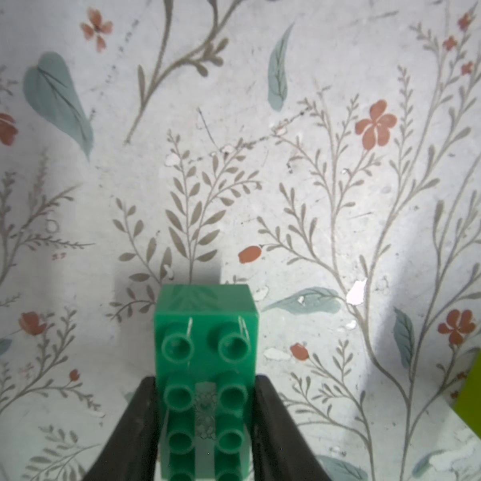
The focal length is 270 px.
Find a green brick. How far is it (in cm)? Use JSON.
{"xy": [205, 319], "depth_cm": 7.4}
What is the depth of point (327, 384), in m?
0.117
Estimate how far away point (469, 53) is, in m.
0.083
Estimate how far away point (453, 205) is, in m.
0.095
